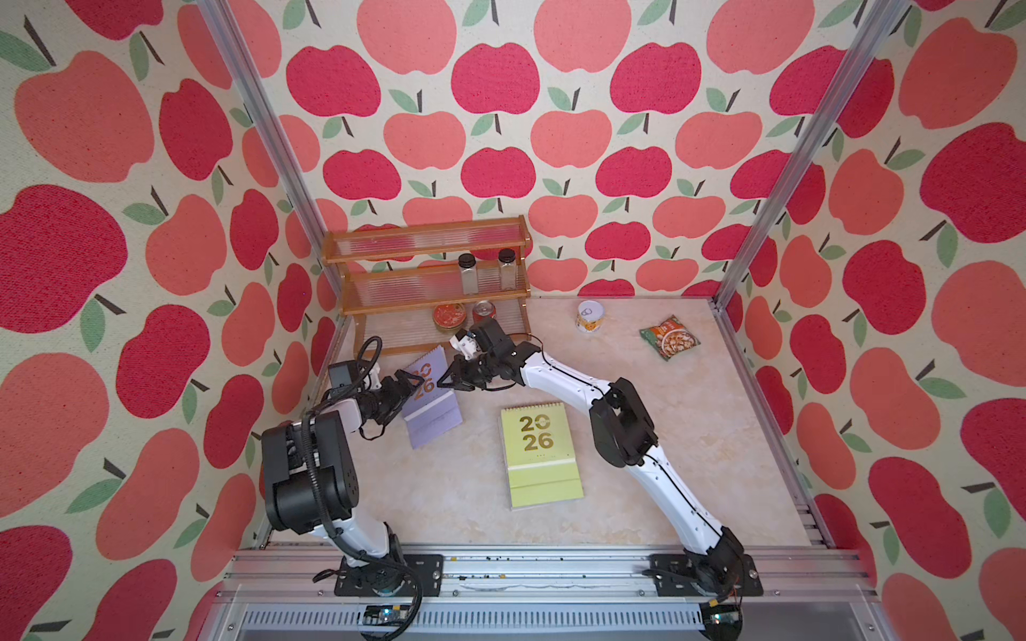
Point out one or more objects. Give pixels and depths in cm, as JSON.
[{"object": "white yellow food can", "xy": [590, 312], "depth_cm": 111.3}, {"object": "green orange snack packet", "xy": [668, 338], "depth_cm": 109.3}]
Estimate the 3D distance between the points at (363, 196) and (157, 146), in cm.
44.5
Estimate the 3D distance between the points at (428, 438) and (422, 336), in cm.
32.7
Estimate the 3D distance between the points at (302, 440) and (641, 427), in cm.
51.8
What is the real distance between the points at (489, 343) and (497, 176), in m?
0.44
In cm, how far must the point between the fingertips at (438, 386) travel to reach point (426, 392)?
4.0
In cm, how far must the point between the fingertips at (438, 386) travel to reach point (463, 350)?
11.0
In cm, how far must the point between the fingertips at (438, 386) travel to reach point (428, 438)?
12.4
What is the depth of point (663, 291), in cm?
125.5
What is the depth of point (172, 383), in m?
0.63
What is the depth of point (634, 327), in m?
1.16
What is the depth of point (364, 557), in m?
0.59
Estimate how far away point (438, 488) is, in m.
0.87
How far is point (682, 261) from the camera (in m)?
1.15
